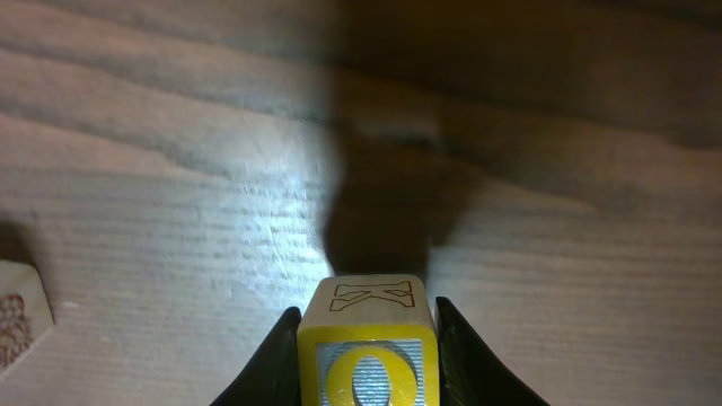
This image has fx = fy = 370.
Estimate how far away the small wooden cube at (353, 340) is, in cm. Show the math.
Real size: about 3.0 cm
Endpoints: (298, 340), (436, 340)
Size in the image = 436 - 298 = 138 px
Depth = focal length * real size / size in the image = 370 * 3.0 / 138 = 8.0 cm
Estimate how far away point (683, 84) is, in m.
0.085
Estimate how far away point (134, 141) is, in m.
0.098
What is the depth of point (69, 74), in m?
0.091
